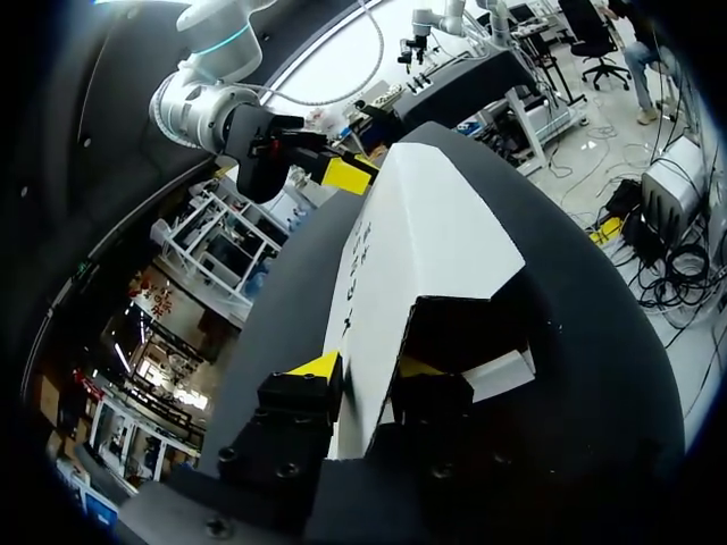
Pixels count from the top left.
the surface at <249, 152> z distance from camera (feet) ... 0.8
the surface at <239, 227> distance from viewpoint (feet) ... 11.9
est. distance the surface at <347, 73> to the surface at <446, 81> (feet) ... 12.6
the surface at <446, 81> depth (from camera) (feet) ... 3.0
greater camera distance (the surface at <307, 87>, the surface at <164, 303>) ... surface at <307, 87>
